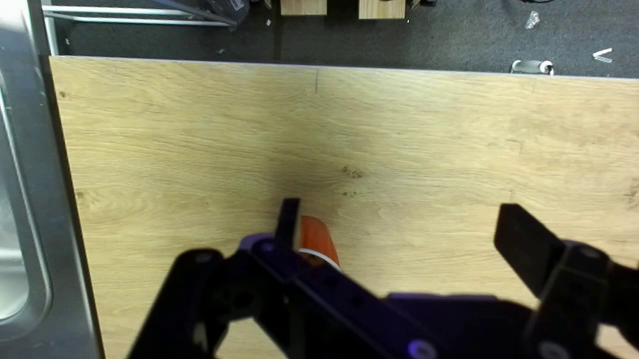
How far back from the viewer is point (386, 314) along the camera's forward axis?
0.257ft

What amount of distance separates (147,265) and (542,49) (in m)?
1.430

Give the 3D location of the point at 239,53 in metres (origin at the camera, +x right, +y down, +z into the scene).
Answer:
(-0.298, -0.452, 1.308)

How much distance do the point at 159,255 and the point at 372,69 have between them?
0.360 metres

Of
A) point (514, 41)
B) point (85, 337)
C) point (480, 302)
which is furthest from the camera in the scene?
point (514, 41)

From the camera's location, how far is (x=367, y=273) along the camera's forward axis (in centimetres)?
48.6

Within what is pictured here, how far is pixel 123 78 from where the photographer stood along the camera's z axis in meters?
0.410

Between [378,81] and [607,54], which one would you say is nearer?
[378,81]

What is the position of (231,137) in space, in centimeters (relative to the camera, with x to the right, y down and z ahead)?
(-10.7, -4.9, 43.0)

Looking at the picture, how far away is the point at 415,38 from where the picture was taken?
1.295m

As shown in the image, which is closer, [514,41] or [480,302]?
[480,302]

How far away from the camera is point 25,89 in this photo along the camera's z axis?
42.6 centimetres

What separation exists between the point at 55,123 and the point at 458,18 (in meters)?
1.254

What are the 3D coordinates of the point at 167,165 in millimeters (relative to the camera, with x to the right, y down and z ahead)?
(-188, -17, 444)

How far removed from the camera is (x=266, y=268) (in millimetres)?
106

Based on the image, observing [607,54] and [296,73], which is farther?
[607,54]

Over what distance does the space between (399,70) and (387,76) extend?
15mm

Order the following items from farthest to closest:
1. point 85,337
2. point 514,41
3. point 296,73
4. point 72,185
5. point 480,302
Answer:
point 514,41 > point 85,337 > point 72,185 > point 296,73 > point 480,302

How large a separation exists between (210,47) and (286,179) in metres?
1.029

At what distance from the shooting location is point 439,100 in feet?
1.358

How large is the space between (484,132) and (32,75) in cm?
52.5

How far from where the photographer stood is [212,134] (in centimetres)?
42.9

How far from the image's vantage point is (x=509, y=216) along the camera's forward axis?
0.148 metres
